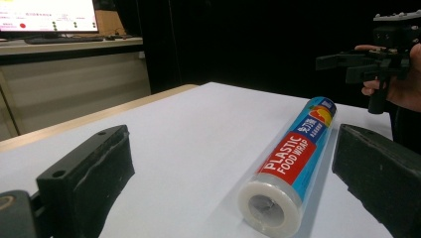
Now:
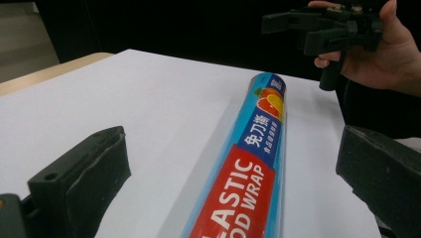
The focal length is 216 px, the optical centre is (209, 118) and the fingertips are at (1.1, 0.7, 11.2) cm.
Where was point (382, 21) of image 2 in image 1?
[410, 58]
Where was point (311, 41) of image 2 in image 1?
[350, 73]
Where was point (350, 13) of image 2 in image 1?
[386, 53]
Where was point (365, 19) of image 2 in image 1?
[401, 57]
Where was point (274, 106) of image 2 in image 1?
[322, 116]
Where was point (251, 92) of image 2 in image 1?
[306, 108]
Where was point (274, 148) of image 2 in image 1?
[317, 137]
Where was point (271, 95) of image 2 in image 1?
[321, 110]
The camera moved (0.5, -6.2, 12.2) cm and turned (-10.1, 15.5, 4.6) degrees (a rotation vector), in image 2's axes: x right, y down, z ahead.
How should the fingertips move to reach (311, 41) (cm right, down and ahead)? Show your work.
Same point in image 1: (350, 73)
Lens distortion: small
With the camera's turn undone = (350, 73) rotated by (10.1, -15.5, -4.6) degrees = (278, 31)
Shift in x = 278 - 311 = -33 px
Pixels from centre = 278 - 209 = 69 px
Depth = (focal length * move right - pixels from centre * move ahead) / shift = (216 * 0.5 - 69 * 12.2) / (-33) = (108 - 841.8) / (-33) = -733.8 / (-33) = 22.2 cm
Right of the camera: about 10.6 cm
Down from the camera: about -8.1 cm
Offset = (right, down, depth) - fingertips = (10.6, -8.1, 22.2) - (1.1, 0.7, 11.2) = (9.5, -8.8, 11.0) cm
If I closed now, would that point be between the fingertips? no
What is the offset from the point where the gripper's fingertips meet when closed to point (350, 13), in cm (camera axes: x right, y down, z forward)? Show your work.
Same point in image 1: (386, 53)
Lens distortion: small
With the camera's turn undone = (386, 53) rotated by (10.1, -15.5, -4.6) degrees = (306, 12)
Shift in x = 306 - 350 = -44 px
Pixels from centre = 306 - 209 = 97 px
Depth = (focal length * move right - pixels from centre * move ahead) / shift = (216 * 0.5 - 97 * 12.2) / (-44) = (108 - 1183.4) / (-44) = -1075.4 / (-44) = 24.4 cm
Right of the camera: about 16.1 cm
Down from the camera: about -12.0 cm
Offset = (right, down, depth) - fingertips = (16.1, -12.0, 24.4) - (1.1, 0.7, 11.2) = (15.0, -12.7, 13.2) cm
If I closed now, would that point be between the fingertips? no
